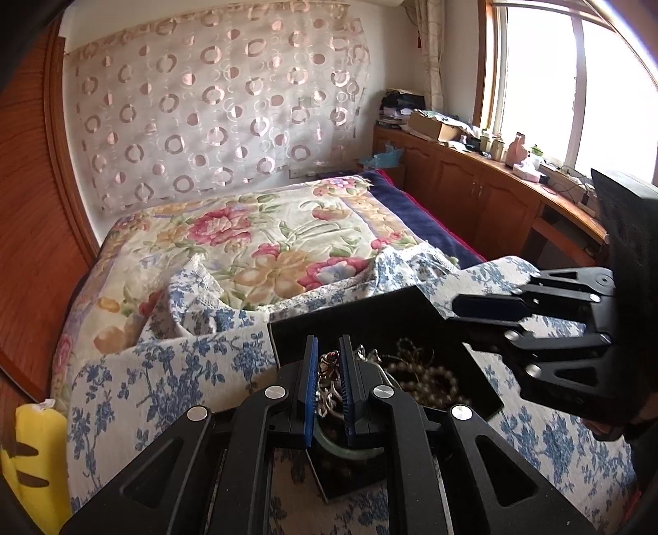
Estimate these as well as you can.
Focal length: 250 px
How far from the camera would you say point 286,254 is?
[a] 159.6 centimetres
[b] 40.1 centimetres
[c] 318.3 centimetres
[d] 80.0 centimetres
[d] 80.0 centimetres

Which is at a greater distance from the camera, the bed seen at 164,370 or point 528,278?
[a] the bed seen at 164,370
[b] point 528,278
[b] point 528,278

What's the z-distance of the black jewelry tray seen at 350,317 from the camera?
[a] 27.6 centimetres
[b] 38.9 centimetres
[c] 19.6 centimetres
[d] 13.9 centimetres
[c] 19.6 centimetres

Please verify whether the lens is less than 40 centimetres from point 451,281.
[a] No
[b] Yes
[b] Yes

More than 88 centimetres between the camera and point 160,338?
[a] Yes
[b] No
[b] No

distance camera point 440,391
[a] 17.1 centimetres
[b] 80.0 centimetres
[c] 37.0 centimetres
[a] 17.1 centimetres

